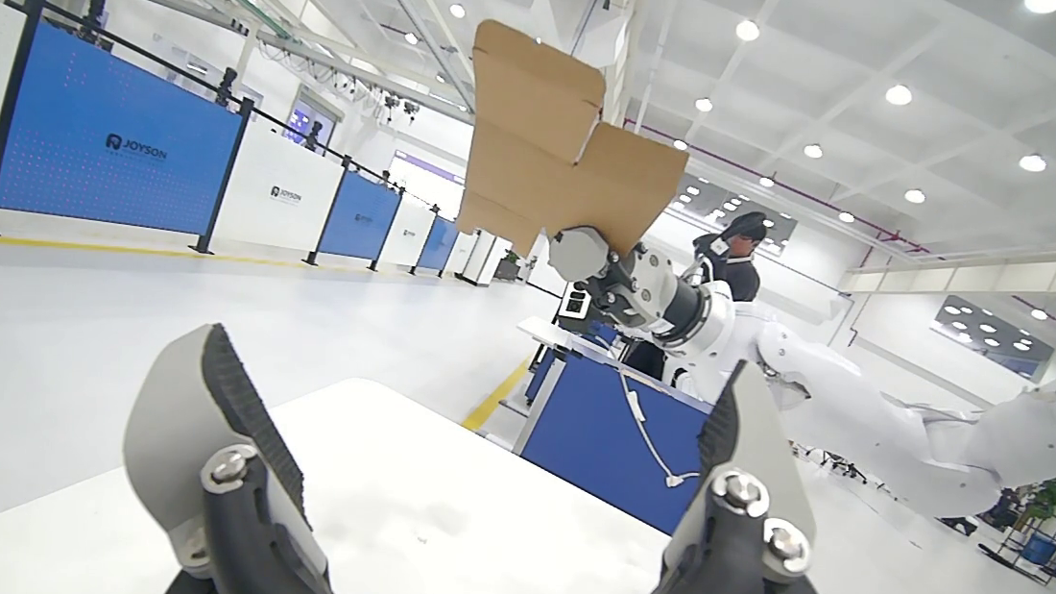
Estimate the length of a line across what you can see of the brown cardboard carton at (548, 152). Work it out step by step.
Real size ≈ 14.9 cm
Endpoints: (475, 124), (669, 199)
Apparent size = √((669 − 475)² + (199 − 124)²) = 208 px
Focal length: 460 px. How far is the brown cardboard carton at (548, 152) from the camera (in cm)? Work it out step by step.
Distance = focal length × real size ÷ apparent size = 460 × 14.9 ÷ 208 = 33.0 cm
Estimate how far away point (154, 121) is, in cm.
252.9
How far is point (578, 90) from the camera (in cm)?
27.2
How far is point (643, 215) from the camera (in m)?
0.341
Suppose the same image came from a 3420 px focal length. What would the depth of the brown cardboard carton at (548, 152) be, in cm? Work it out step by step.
Distance = focal length × real size ÷ apparent size = 3420 × 14.9 ÷ 208 = 245.0 cm
